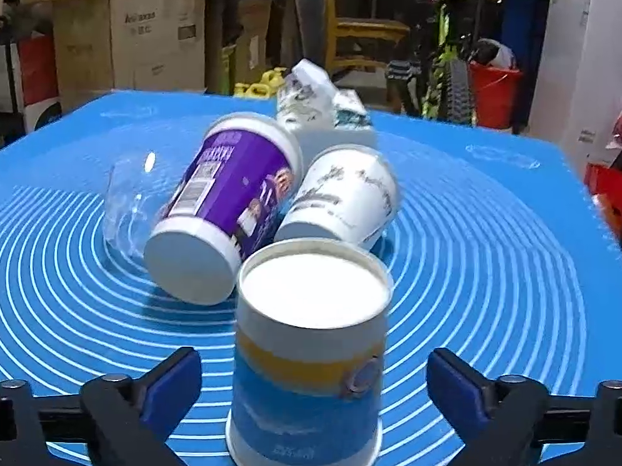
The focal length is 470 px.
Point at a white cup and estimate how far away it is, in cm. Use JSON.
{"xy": [348, 194], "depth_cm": 27.2}
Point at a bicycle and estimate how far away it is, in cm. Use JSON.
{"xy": [456, 44], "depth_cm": 108.5}
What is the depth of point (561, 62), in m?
1.44
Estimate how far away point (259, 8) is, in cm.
161.6
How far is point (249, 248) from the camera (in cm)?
26.1
